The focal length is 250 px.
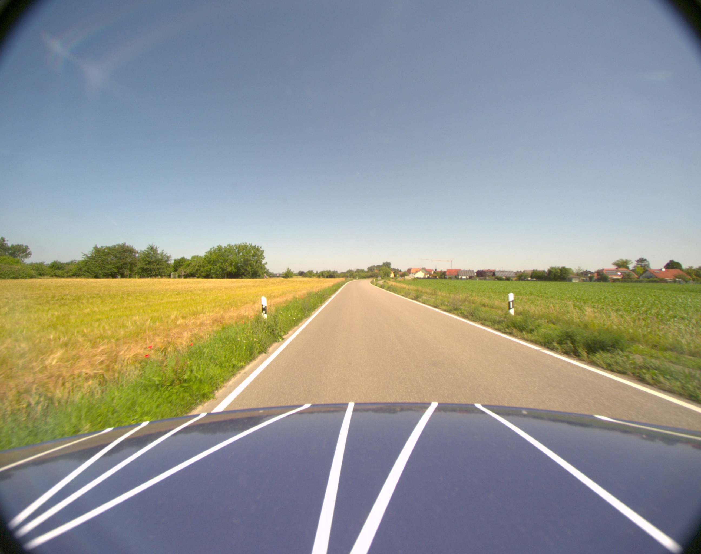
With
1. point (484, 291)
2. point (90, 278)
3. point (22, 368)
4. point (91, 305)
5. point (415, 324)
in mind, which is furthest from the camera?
point (90, 278)

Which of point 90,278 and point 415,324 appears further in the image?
point 90,278

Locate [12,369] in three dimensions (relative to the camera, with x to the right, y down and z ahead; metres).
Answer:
(-5.48, 1.45, 3.97)

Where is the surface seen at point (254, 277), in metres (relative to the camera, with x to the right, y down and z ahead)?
(-27.12, -0.69, 68.22)

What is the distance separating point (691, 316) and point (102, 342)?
29.7 m

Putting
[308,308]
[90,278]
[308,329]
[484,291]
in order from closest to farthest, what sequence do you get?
[308,329]
[308,308]
[484,291]
[90,278]

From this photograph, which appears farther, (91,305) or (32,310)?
(91,305)

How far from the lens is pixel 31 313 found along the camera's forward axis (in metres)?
10.9

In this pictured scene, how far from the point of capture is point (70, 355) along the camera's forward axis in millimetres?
4715

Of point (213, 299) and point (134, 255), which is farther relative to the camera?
point (134, 255)

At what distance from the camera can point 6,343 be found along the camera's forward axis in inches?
260

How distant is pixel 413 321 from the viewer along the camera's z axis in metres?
9.08

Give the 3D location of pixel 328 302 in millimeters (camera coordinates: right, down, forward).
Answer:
(-1536, 1490, 16580)

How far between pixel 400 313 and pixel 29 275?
77.5 meters

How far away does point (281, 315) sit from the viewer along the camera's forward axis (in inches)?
348

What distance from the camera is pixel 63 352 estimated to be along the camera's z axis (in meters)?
5.26

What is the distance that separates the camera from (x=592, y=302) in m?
21.3

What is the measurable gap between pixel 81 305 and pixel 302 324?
1349 centimetres

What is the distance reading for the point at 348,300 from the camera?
56.9 ft

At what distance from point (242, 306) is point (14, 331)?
6.98 metres

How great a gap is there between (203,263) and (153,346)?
81.5 metres

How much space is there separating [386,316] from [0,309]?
59.7 ft

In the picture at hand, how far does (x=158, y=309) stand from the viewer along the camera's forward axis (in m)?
12.8
